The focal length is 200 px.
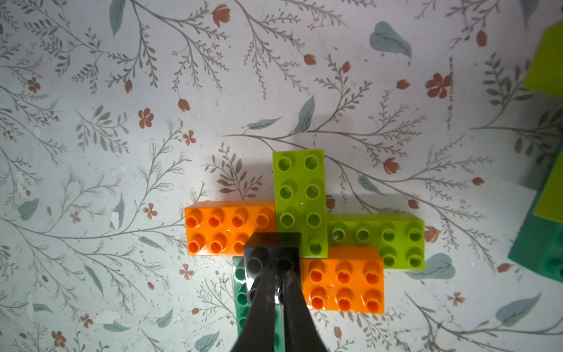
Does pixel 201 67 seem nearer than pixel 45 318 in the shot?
Yes

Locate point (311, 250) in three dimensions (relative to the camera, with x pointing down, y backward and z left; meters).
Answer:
(0.046, -0.123, -0.020)

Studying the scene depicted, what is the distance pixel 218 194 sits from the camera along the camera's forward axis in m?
0.17

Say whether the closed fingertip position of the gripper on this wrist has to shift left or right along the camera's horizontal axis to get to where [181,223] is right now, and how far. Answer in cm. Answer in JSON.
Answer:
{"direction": "left", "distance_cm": 9.1}

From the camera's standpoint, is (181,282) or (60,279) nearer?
(181,282)

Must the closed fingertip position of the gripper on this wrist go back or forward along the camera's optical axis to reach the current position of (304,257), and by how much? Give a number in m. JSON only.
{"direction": "forward", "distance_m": 0.028}

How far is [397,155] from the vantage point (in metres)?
0.15

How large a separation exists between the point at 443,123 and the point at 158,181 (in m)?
0.24

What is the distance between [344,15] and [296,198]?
0.13 meters

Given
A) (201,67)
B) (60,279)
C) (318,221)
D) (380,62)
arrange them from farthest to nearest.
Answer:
(60,279), (201,67), (380,62), (318,221)

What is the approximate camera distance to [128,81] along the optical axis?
17.9cm

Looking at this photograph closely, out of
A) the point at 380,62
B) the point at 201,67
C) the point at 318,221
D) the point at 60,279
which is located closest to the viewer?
the point at 318,221

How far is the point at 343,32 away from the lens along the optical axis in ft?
0.49

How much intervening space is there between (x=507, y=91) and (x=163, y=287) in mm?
315

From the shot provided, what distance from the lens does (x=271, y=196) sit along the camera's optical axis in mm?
166

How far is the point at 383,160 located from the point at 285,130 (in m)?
0.08

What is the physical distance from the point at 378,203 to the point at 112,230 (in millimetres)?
248

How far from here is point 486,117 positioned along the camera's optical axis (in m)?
0.14

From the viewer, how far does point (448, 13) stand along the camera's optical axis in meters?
0.14

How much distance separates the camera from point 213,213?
13.3 cm

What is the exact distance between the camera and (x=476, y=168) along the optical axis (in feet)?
0.46

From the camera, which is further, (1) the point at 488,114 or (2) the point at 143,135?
(2) the point at 143,135

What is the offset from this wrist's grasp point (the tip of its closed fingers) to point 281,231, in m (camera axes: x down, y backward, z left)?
(-0.015, -0.030, -0.001)

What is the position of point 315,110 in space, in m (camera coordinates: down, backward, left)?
(-0.046, -0.155, -0.028)

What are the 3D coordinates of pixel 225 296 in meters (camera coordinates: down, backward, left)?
(0.106, -0.181, 0.050)

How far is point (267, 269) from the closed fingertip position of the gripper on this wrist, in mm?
13

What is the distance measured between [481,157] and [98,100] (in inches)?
12.67
